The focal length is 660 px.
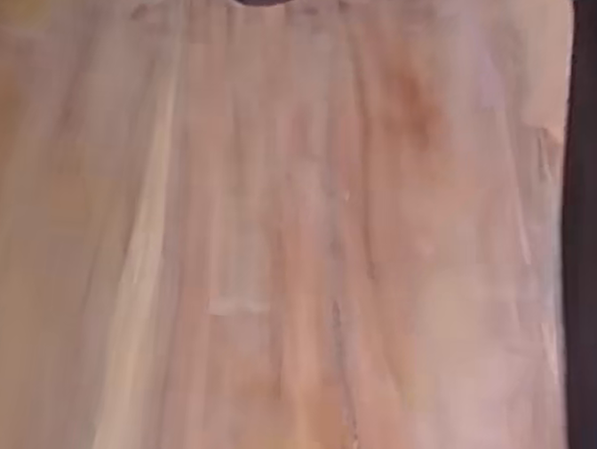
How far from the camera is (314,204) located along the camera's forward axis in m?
0.428

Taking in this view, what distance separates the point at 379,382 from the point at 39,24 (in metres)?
0.328

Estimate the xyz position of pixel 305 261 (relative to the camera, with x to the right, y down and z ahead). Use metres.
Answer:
(0.003, 0.023, 0.414)

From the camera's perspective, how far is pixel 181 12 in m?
0.466

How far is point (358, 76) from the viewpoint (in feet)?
1.530

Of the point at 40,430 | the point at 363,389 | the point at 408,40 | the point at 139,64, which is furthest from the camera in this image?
the point at 408,40

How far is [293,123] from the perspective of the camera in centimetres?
44.7

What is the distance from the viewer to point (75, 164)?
40.7 cm

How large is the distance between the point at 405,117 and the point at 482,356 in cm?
16.1

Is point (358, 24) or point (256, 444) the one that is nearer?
point (256, 444)

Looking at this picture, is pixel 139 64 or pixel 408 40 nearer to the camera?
pixel 139 64

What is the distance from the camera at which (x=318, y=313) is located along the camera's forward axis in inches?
15.81

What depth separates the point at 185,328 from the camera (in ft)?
1.256

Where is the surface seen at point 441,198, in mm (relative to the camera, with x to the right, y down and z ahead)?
(88, -16, 441)

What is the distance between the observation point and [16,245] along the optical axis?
1.241 ft

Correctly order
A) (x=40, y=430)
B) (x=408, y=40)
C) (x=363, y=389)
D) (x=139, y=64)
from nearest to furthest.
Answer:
(x=40, y=430)
(x=363, y=389)
(x=139, y=64)
(x=408, y=40)

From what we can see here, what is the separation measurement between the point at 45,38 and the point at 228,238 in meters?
0.195

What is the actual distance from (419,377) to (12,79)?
323 millimetres

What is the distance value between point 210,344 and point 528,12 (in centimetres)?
33.5

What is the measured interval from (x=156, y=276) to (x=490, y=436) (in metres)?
0.206

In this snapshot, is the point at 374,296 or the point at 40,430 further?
the point at 374,296

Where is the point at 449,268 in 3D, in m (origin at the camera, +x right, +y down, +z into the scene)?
(0.089, 0.027, 0.425)

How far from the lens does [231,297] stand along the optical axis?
0.394 meters
